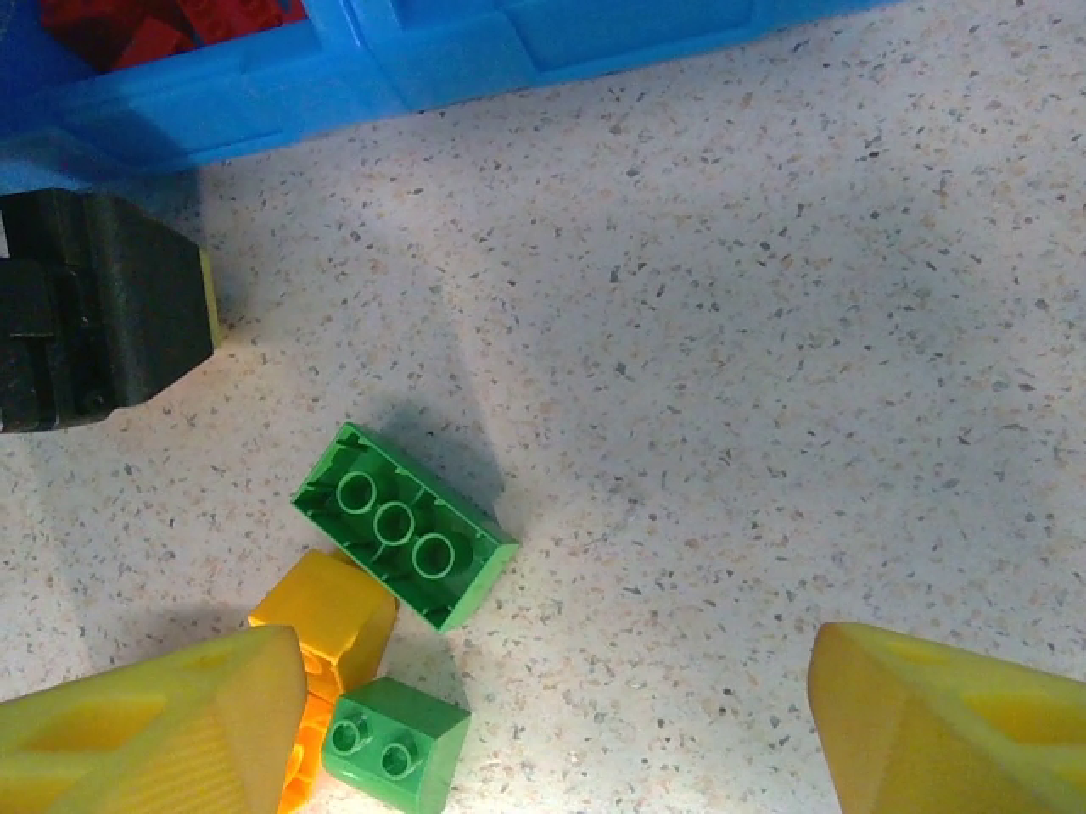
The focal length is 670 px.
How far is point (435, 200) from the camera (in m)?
0.24
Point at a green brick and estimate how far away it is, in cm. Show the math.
Position in the image: (397, 521)
Endpoints: (368, 570), (439, 481)
Size in the image = √((439 - 368)² + (570 - 481)²) = 114 px
Actual size ≈ 3.4 cm
Distance = focal length · actual size / size in the image = 670 · 3.4 / 114 = 20.0 cm
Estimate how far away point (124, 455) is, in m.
0.25
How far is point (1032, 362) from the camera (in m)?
0.18
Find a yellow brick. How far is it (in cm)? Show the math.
Position in the image: (341, 611)
Endpoints: (285, 577), (376, 668)
Size in the image = √((376 - 285)² + (668 - 577)²) = 129 px
Actual size ≈ 4.0 cm
Distance = focal length · actual size / size in the image = 670 · 4.0 / 129 = 20.8 cm
